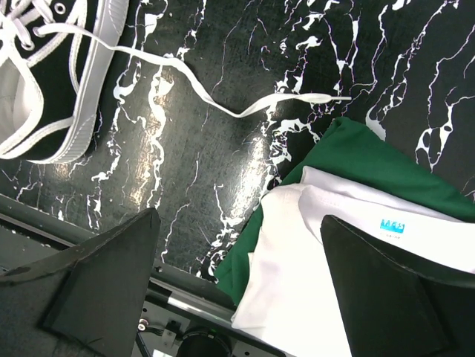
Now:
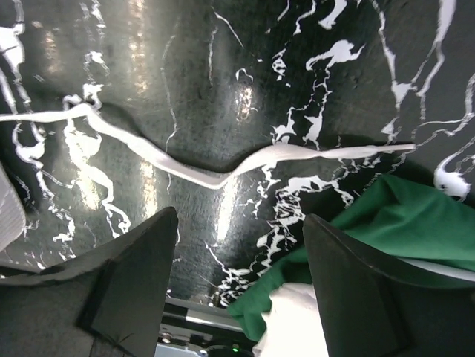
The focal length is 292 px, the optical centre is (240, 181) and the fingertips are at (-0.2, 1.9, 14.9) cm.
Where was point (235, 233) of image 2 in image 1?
[239, 173]
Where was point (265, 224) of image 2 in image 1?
[261, 163]
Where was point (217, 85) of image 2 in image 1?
[251, 54]
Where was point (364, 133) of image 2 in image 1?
[324, 89]
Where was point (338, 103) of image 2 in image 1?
[310, 69]
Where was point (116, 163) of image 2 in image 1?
[175, 102]
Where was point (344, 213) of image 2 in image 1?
[313, 152]
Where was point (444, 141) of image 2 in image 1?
[366, 97]
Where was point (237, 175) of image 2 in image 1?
[250, 114]
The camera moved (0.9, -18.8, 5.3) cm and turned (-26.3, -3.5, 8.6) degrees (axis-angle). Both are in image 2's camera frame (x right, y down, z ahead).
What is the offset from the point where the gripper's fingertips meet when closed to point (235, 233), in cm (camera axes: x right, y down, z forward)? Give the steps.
Match in image 1: (239, 173)
Lens distortion: small
Without the rotation = (239, 173) rotated by (26.3, 3.5, -8.6) degrees = (246, 26)
Shift in y = 26 - 233 = -207 px
Pixels from centre = 26 - 181 = -155 px
Depth = (focal length * move down - pixels from centre * move ahead) / shift = (292 * (-18.8) - (-155) * 5.3) / (-207) = (-5489.6 - (-821.5)) / (-207) = -4668.1 / (-207) = 22.6 cm
Right of the camera = (x - centre x) * depth / focal length = (235 - 240) * 22.6 / 292 = -0.4 cm
Down from the camera = (y - centre y) * depth / focal length = (233 - 181) * 22.6 / 292 = 4.0 cm
Offset = (right, down, depth) - fingertips = (-0.4, 4.0, 22.6) - (-0.2, 1.9, 14.9) = (-0.2, 2.1, 7.7) cm
Between the fingers? no
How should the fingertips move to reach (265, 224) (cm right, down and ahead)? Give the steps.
Match in image 1: (261, 163)
Lens distortion: small
Without the rotation = (261, 163) rotated by (26.3, 3.5, -8.6) degrees = (269, 8)
Shift in y = 8 - 224 = -216 px
Pixels from centre = 8 - 181 = -173 px
Depth = (focal length * move down - pixels from centre * move ahead) / shift = (292 * (-18.8) - (-173) * 5.3) / (-216) = (-5489.6 - (-916.9)) / (-216) = -4572.7 / (-216) = 21.2 cm
Right of the camera = (x - centre x) * depth / focal length = (265 - 240) * 21.2 / 292 = 1.8 cm
Down from the camera = (y - centre y) * depth / focal length = (224 - 181) * 21.2 / 292 = 3.1 cm
Offset = (right, down, depth) - fingertips = (1.8, 3.1, 21.2) - (-0.2, 1.9, 14.9) = (2.0, 1.2, 6.3) cm
Between the fingers? no
